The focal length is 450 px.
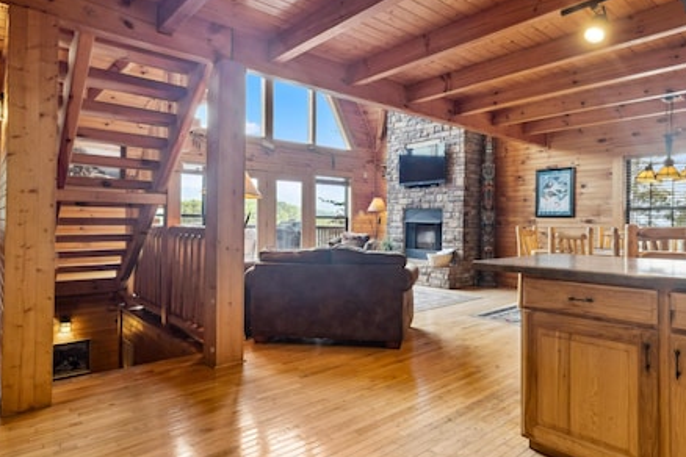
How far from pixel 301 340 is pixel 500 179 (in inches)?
197

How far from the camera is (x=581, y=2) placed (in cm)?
235

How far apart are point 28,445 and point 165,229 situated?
2.78 metres

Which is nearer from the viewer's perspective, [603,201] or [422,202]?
[603,201]

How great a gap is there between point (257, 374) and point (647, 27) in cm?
365

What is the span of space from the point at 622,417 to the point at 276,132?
871cm

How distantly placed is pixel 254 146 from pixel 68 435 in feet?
23.5

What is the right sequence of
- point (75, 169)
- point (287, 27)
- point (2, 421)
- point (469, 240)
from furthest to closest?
point (469, 240)
point (75, 169)
point (287, 27)
point (2, 421)

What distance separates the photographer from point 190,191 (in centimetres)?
872

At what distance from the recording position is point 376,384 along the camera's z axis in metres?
3.09

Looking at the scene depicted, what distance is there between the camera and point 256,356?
3.82 m

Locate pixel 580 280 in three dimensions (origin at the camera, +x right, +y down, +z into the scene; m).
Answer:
(1.03, 0.23, 1.83)

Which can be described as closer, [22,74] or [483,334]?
[22,74]

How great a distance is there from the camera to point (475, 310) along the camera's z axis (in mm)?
5381

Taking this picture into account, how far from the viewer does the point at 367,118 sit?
1083 centimetres

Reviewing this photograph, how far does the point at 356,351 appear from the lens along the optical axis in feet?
12.7

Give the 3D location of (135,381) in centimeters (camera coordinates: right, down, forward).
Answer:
(-137, 102, 332)

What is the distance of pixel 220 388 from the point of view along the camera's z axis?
3.12 metres

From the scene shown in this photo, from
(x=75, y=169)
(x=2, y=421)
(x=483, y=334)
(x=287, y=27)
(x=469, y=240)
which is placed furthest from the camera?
(x=469, y=240)

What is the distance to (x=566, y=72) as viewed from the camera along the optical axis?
13.4 feet

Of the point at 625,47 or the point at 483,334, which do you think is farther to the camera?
the point at 483,334

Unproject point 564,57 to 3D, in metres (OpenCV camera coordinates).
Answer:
(1.76, -1.36, 3.30)

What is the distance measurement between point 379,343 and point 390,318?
30 cm
